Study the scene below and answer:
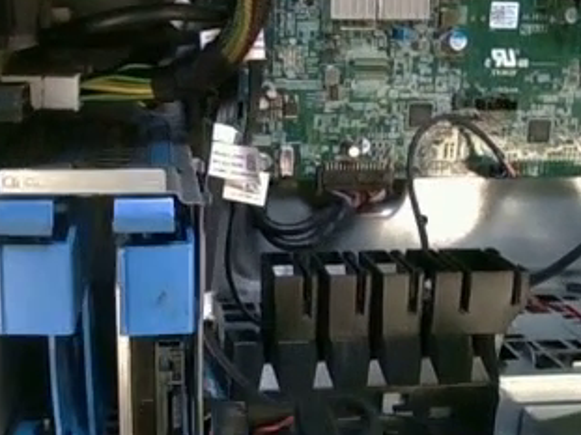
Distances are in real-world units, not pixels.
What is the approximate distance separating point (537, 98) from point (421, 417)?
0.161m

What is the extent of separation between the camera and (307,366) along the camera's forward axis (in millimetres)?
282

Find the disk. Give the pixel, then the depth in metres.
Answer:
(159, 389), 0.219 metres

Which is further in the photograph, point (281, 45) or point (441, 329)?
point (281, 45)

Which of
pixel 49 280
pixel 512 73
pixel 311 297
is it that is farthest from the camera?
pixel 512 73

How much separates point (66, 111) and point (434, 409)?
180 mm

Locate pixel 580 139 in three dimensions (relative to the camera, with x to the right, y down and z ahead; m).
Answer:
(0.138, -0.038, 0.365)

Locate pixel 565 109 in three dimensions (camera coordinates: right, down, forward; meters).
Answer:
(0.129, -0.051, 0.360)

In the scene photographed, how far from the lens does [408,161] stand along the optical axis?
0.333 meters

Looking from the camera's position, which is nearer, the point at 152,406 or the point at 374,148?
the point at 152,406

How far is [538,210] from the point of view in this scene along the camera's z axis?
0.383 m

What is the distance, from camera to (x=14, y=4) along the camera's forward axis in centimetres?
21.0

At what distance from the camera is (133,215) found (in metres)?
0.193

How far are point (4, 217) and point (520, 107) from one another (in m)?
0.253

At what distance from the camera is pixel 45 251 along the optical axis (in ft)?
0.641

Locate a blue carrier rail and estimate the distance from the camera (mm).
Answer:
(157,277), 203 mm

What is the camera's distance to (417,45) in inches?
13.34

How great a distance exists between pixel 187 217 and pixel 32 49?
0.093 m

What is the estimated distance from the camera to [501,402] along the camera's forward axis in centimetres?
30.1
